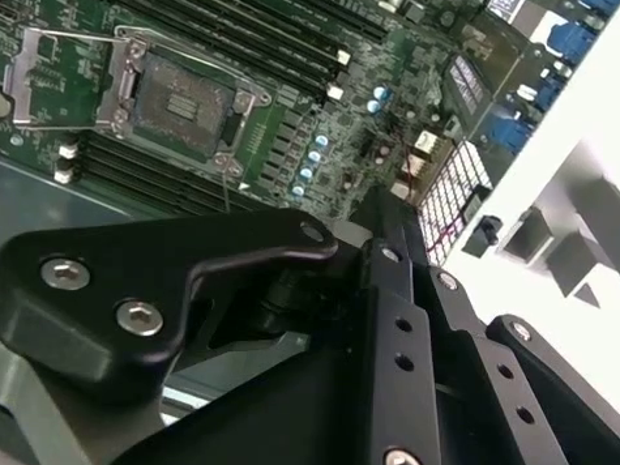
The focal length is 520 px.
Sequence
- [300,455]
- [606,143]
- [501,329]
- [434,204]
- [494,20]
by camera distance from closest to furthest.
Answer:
[300,455] < [501,329] < [494,20] < [434,204] < [606,143]

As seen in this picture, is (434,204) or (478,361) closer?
(478,361)

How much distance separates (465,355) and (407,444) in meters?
0.03

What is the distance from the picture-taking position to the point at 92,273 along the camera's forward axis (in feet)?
0.25

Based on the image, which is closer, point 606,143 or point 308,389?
point 308,389

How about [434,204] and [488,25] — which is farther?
[434,204]

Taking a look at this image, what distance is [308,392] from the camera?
0.08 meters

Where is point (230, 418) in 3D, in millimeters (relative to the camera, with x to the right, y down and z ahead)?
(-10, 25, 68)

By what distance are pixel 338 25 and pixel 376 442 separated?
29.0cm

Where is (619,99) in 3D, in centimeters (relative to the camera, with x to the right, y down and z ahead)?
(20.5, -8.8, 32.8)

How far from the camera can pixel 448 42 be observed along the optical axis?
31.0cm

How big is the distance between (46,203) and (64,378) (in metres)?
0.33

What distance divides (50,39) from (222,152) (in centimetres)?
12.5

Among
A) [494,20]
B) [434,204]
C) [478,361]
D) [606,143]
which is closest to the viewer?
[478,361]

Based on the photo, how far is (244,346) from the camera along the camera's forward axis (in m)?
0.11

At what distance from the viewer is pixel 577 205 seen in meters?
0.37

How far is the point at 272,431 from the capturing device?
69 millimetres

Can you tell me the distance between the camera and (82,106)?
35.9 cm

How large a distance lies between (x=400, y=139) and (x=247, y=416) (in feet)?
0.97

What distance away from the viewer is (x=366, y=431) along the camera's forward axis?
6.4 centimetres

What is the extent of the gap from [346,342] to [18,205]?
331 mm

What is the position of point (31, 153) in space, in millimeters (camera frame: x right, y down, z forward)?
(-196, -56, 381)

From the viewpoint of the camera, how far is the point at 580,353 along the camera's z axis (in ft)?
1.46
